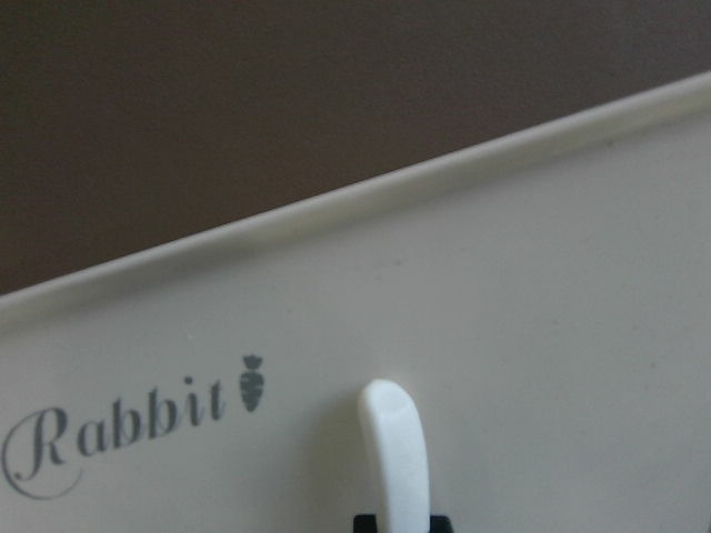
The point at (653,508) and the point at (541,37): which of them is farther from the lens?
the point at (653,508)

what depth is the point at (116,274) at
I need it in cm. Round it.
14 cm

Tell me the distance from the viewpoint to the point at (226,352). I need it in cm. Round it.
15 cm

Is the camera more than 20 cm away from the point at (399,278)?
nope

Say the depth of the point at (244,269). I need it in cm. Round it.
14 cm

